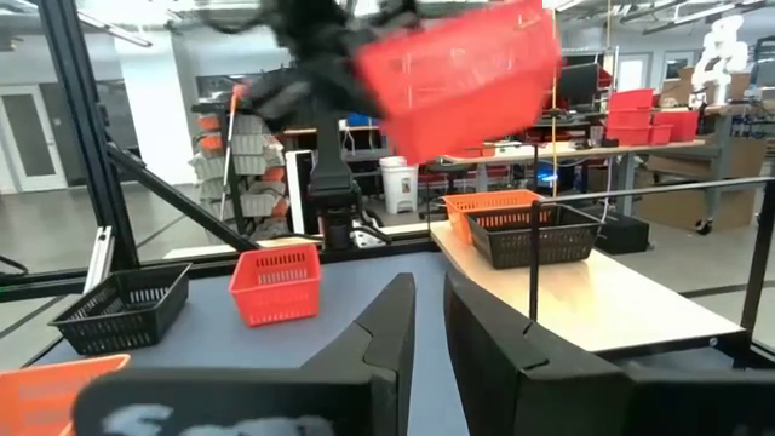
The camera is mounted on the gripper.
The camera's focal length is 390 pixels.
Question: Test item: indicate whether the orange basket located at (39, 388) is located left or right of the gripper.
Answer: left

Question: wrist view, how much up or down to line the jaws with the orange basket located at (39, 388) (cm)? Leave out the unit. Use signs: + is down.
Answer: 19.3

Question: Measured only along the gripper's pointing direction, how far away from the fingertips is the orange basket located at (39, 388) (cm)? Leave out the unit.
Answer: 16.1

